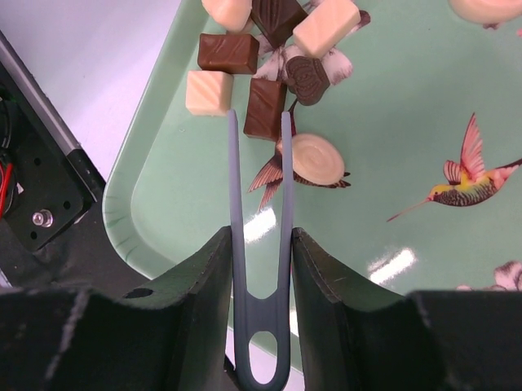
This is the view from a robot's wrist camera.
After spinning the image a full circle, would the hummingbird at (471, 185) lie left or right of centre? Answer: right
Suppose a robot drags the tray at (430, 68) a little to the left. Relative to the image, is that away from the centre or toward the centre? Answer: toward the centre
